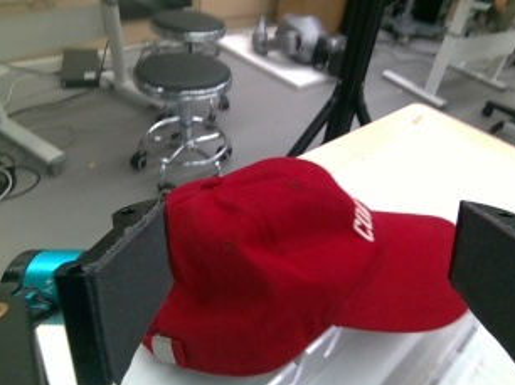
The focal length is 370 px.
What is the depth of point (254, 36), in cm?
252.8
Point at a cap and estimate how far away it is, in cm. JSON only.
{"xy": [295, 264], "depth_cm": 22.4}
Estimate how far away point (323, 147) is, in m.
0.57
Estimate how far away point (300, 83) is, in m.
2.21
